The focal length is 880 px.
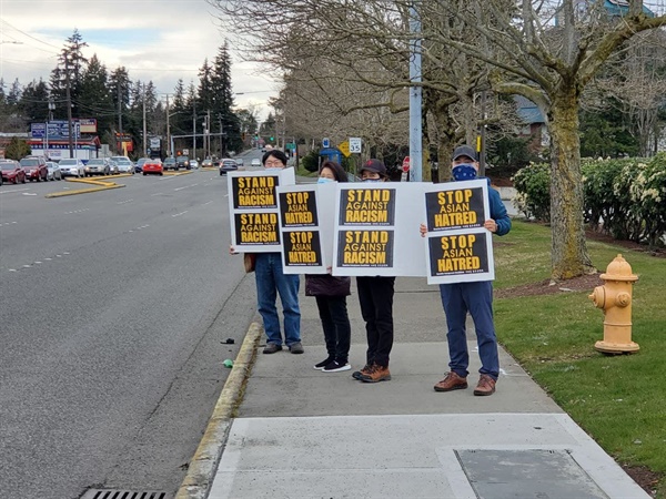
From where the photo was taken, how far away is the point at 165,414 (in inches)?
271

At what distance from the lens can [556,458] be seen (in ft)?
17.4

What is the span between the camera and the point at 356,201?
7.46 meters

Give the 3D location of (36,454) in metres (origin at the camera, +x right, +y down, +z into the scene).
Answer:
(-1.96, 1.35, 5.81)

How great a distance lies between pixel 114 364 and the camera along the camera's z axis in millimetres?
8484

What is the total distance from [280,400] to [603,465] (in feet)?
8.51

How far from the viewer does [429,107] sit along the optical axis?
2117 cm

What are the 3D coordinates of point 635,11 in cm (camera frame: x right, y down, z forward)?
(374, -294, 1091)

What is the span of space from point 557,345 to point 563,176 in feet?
13.9

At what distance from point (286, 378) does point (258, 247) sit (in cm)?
151

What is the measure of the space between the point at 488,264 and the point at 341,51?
8.57m

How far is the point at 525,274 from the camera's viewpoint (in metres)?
14.5

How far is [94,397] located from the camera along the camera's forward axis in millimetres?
7281

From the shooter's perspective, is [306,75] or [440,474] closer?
[440,474]

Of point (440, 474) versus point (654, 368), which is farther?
point (654, 368)

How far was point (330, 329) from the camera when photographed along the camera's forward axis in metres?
8.00

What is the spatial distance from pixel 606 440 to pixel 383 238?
2.56 m

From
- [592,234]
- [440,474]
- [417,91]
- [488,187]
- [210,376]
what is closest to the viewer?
[440,474]

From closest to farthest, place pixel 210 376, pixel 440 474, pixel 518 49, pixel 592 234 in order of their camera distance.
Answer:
1. pixel 440 474
2. pixel 210 376
3. pixel 518 49
4. pixel 592 234

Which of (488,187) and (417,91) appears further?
(417,91)

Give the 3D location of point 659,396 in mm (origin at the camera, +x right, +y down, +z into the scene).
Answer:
(2345, 1055, 6324)

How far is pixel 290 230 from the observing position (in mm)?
8000

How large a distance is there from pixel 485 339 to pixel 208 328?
455cm
